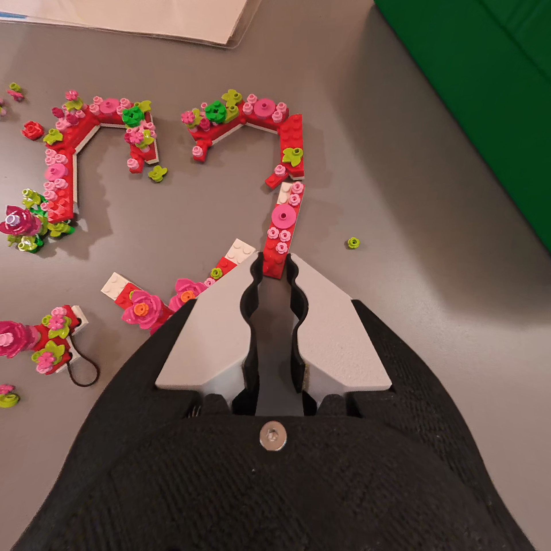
At what distance from the camera does the spot at (443, 38) appear?
A) 17.8 in B) 5.9 in C) 12.3 in D) 8.5 in
Answer: B
Let me know the depth of the spot at (268, 216).
A) 4.6 in B) 6.6 in C) 3.2 in D) 9.4 in
Answer: B
Please tell me the depth of the spot at (103, 305) as seen from the camera.
A) 6.5 in B) 13.7 in
Answer: A
distance from camera to the spot at (461, 121)?
A) 6.3 in B) 15.5 in C) 9.9 in D) 4.0 in
Answer: A
